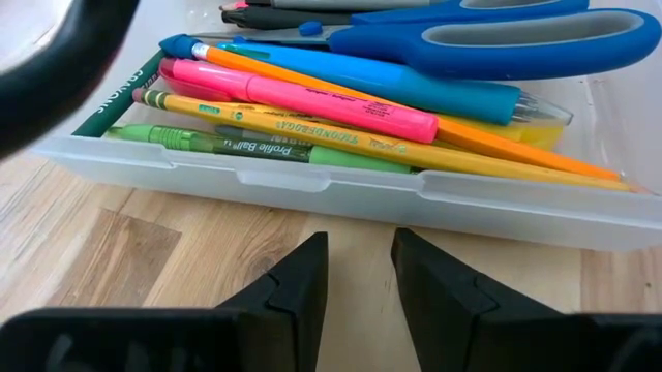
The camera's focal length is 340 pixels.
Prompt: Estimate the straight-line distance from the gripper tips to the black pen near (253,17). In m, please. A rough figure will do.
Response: 0.10 m

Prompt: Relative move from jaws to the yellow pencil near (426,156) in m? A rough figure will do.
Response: right by 0.01 m, up by 0.03 m, back by 0.01 m

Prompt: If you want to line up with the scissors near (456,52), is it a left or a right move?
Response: right

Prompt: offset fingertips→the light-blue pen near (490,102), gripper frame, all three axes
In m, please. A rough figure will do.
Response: right by 0.03 m, up by 0.05 m, back by 0.01 m

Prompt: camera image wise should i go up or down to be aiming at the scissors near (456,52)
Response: up

